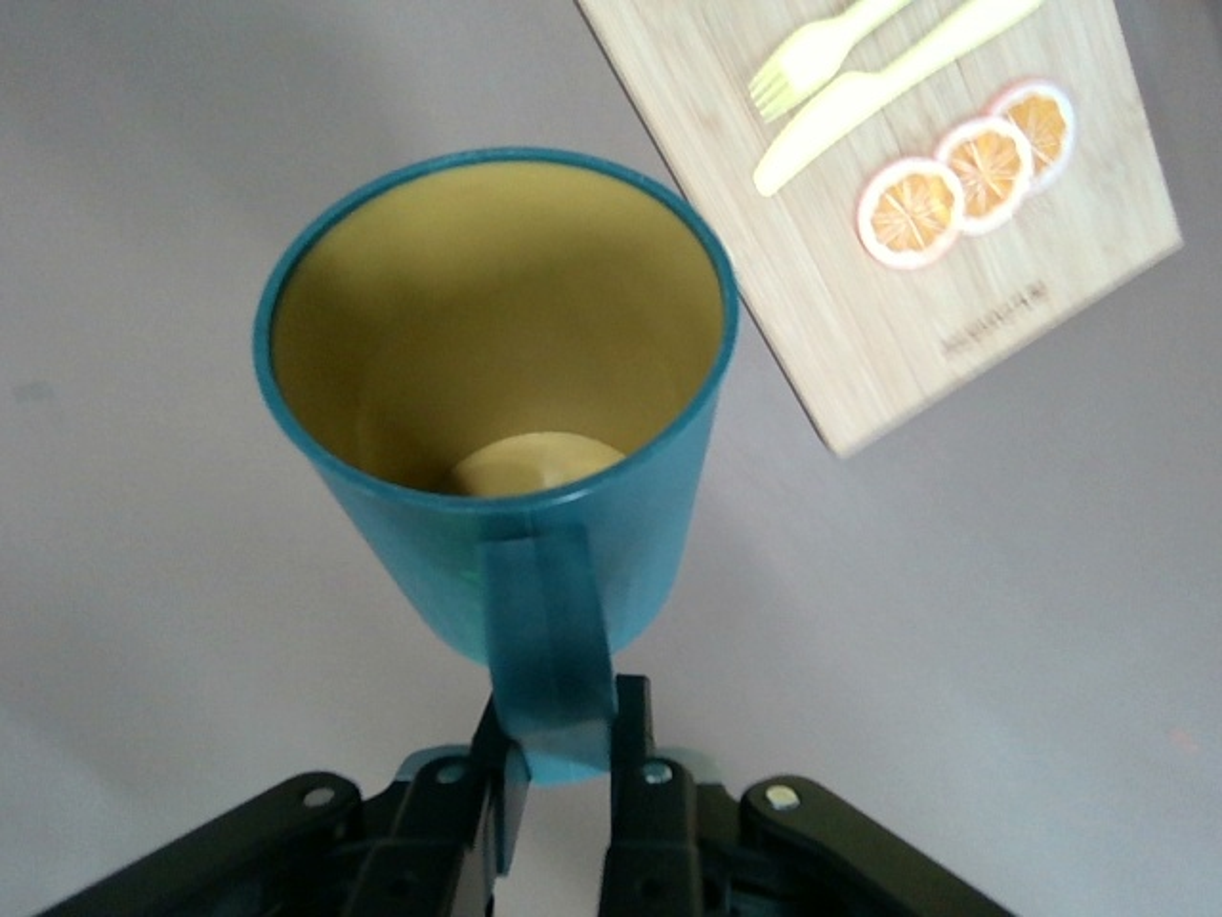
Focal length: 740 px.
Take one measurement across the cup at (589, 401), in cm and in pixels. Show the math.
Physical size: about 7.9 cm
Opposite edges: (376, 554), (735, 297)
Apparent size = sqrt((735 - 376)^2 + (554 - 297)^2) = 442 px
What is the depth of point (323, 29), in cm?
35.9
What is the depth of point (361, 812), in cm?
11.4
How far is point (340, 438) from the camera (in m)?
0.156
